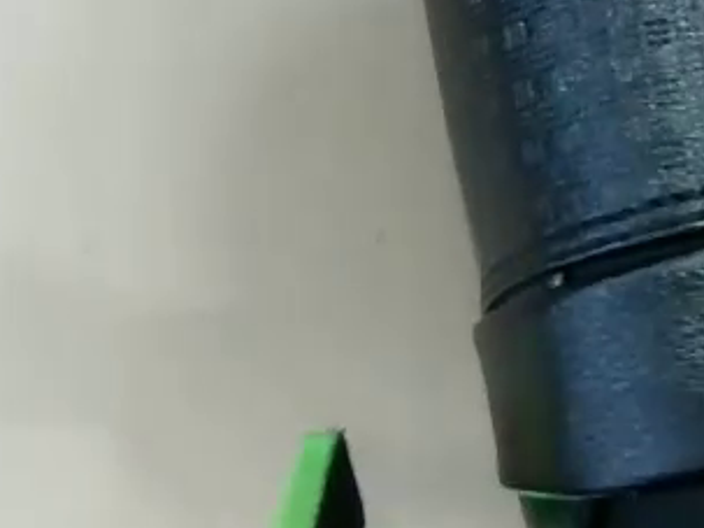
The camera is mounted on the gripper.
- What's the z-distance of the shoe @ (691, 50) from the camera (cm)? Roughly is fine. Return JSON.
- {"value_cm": 8}
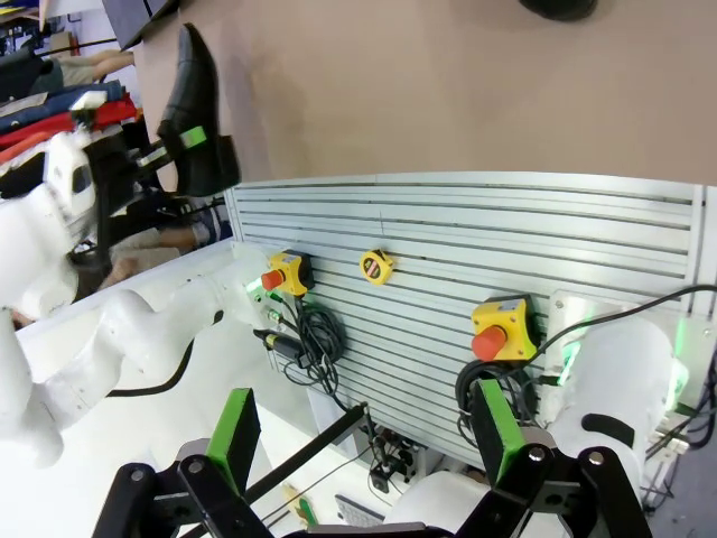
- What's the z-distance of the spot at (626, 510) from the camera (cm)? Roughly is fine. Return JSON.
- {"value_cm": 7}
